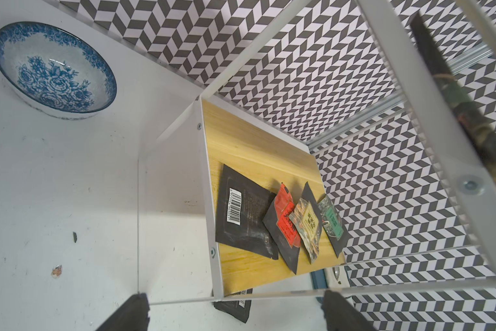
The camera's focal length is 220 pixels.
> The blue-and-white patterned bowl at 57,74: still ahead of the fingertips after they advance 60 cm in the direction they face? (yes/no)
No.
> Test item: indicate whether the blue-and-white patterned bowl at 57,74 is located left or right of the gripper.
left
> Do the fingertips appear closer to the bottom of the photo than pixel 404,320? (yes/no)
No.
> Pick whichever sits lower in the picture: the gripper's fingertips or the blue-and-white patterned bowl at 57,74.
The gripper's fingertips.
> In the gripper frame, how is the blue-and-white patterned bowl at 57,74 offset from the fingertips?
Left: 22.5 cm; up: 6.8 cm; forward: 25.8 cm.
